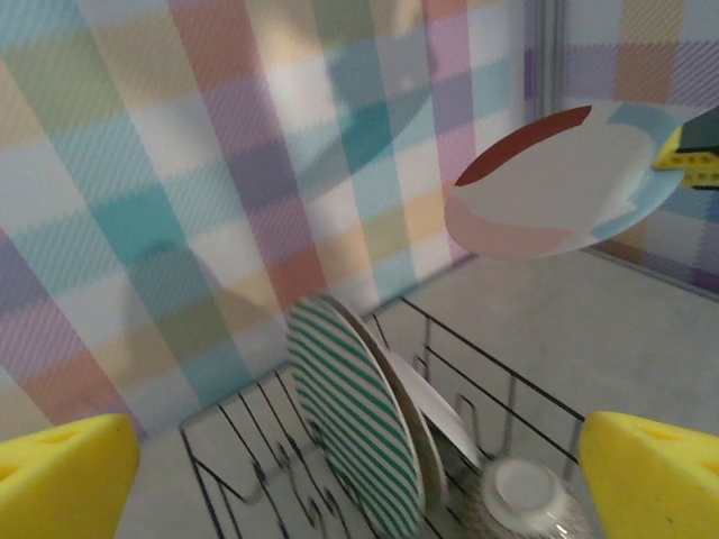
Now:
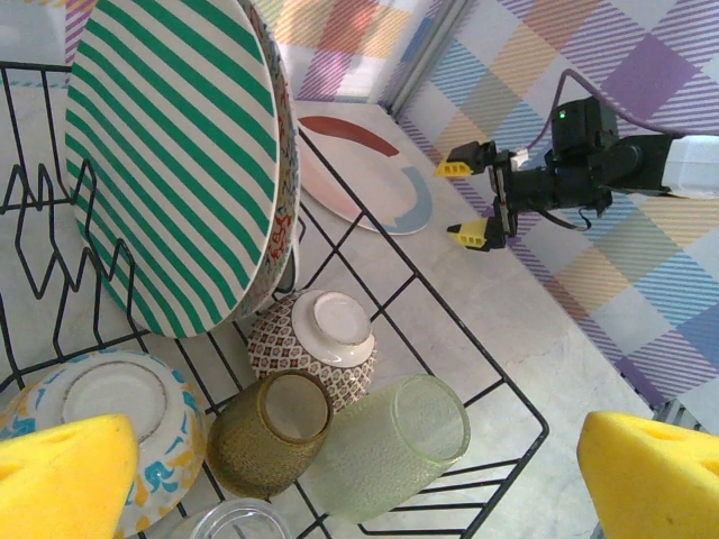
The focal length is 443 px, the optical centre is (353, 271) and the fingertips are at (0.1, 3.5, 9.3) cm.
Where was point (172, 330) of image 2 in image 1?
[397, 531]
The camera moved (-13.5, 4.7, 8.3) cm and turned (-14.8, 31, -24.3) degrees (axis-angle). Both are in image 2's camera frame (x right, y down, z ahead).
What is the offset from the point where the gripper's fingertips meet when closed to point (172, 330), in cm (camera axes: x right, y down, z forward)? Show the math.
In image 1: (397, 531)
Lens distortion: small
Corrected for the turn = (397, 531) rotated by (14.8, -31, 24.3) degrees = (61, 366)
Shift in x = 61 - 172 = -111 px
Pixels from centre = 61 - 353 = -292 px
Depth = (focal length × move right - pixels from centre × move ahead) / shift = (443 × (-13.5) - (-292) × 8.3) / (-111) = (-5980.5 - (-2423.6)) / (-111) = -3556.9 / (-111) = 32.0 cm
Right of the camera ≈ -13.2 cm
Down from the camera ≈ 4.4 cm
From the fingertips = (right, down, depth) - fingertips = (-13.2, 4.4, 32.0) - (0.1, 3.5, 9.3) = (-13.3, 0.9, 22.7) cm
Between the fingers? no
